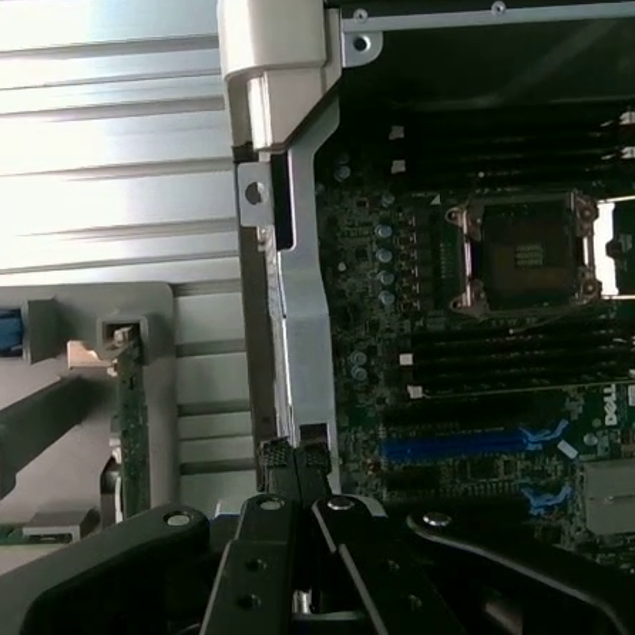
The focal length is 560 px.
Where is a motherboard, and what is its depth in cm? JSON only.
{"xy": [521, 271], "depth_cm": 34.9}
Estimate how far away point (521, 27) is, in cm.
20.7
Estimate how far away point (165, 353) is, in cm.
36.5
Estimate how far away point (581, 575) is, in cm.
8.4
